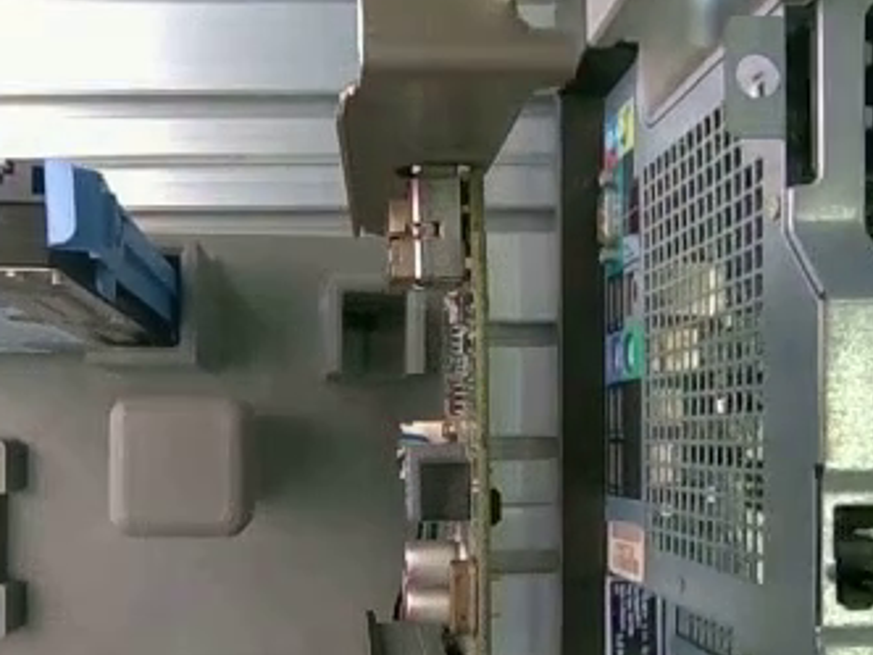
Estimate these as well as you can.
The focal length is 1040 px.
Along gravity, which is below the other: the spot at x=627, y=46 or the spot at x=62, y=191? spot at x=627, y=46
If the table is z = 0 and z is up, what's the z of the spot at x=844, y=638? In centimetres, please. 16.2
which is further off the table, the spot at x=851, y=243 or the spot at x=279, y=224 spot at x=851, y=243
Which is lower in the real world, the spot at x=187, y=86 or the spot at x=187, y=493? spot at x=187, y=86
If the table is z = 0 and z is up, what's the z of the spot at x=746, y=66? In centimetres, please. 15.0
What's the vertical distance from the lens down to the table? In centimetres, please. 35.5
